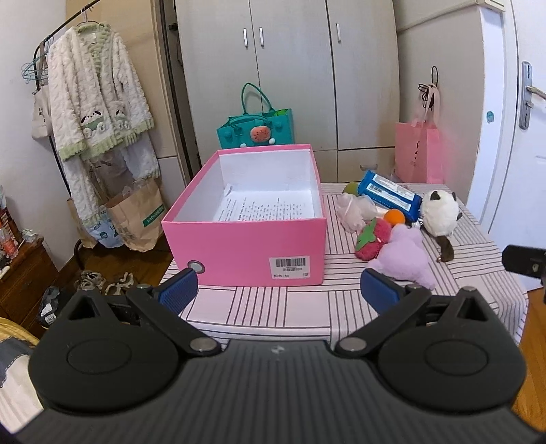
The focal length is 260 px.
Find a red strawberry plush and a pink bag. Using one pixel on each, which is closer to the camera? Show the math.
Red strawberry plush: pixel (374, 236), depth ≈ 35.1 cm
Pink bag: pixel (418, 150), depth ≈ 88.0 cm
Compare the depths: 35.1 < 88.0
Closer: red strawberry plush
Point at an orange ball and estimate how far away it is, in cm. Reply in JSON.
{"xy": [391, 214], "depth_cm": 40.6}
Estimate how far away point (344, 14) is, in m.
0.891
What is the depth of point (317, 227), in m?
0.282
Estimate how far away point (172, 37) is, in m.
1.023
